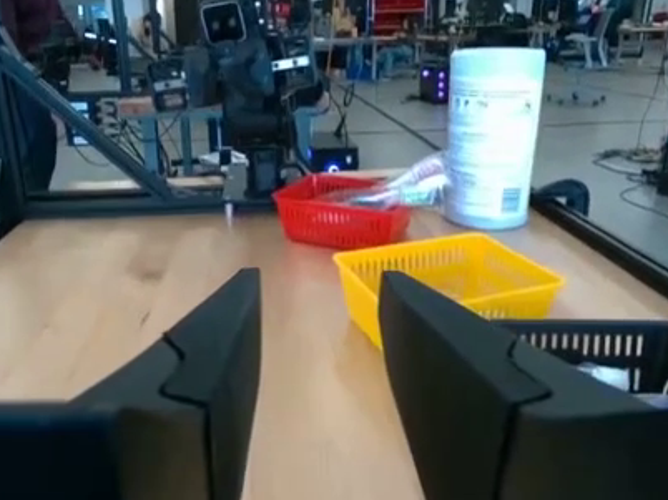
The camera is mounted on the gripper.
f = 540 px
- Relative to the gripper, how far over to the left or right is the yellow basket at [452, 271]?
- Right 6.2 inches
- Relative to the gripper, how far over to the left or right is the black basket at [648, 348]?
- Right 9.4 inches
- Robot self-check: advance 8 inches in gripper direction; still short of the yellow basket at [452, 271]? True or false?
- True
